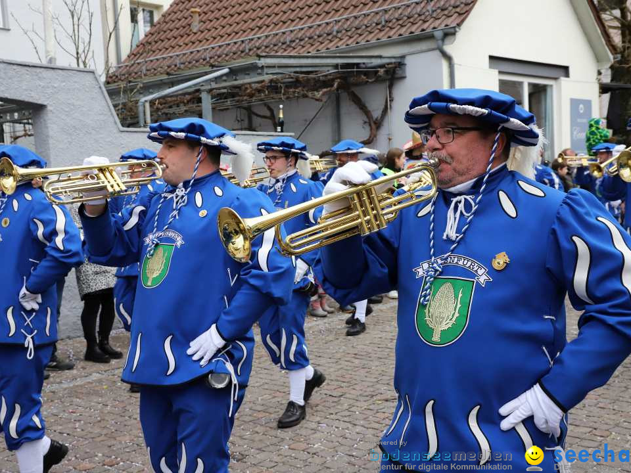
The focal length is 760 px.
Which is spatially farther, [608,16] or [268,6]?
[608,16]

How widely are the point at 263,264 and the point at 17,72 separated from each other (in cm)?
612

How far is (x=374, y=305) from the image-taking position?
35.2 feet

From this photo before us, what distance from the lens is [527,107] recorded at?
15420 millimetres

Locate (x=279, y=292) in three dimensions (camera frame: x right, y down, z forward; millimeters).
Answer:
(-165, 260, 3492)

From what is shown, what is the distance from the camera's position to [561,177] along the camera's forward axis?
12.2m

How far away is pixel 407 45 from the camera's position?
13.5m

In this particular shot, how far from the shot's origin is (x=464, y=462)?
2441 millimetres

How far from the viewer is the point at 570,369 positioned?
7.65 ft

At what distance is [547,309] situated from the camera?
8.24 ft

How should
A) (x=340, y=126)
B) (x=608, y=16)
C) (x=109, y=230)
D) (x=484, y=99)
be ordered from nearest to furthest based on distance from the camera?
1. (x=484, y=99)
2. (x=109, y=230)
3. (x=340, y=126)
4. (x=608, y=16)

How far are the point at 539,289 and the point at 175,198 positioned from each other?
6.29ft

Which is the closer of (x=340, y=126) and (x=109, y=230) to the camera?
(x=109, y=230)

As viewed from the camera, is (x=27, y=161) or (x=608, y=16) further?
(x=608, y=16)

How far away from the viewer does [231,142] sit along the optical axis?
3.82m

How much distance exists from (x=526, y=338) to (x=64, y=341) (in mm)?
7384

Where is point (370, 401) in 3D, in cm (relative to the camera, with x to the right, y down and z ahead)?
(44, 133, 607)

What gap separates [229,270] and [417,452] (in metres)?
1.39

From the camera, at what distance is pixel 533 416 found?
242cm

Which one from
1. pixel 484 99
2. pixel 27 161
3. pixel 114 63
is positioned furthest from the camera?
pixel 114 63

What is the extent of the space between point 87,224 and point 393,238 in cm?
172

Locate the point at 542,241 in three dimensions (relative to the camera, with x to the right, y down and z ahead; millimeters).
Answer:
(755, 16, 2507)

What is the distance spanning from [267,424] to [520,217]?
11.9 ft
